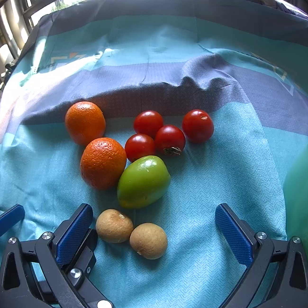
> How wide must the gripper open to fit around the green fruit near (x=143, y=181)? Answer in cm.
4.0 centimeters.
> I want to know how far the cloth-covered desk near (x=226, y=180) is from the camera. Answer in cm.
11.5 centimeters.
